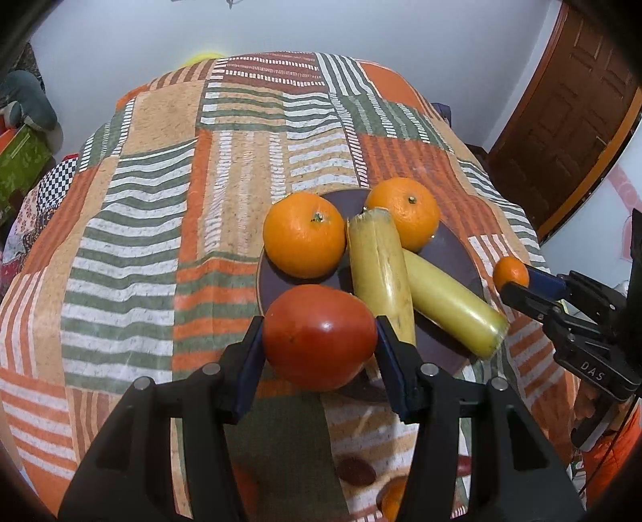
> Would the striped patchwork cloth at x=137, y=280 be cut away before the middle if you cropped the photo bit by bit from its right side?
No
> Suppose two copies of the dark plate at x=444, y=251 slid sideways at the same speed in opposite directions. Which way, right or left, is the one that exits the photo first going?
Right
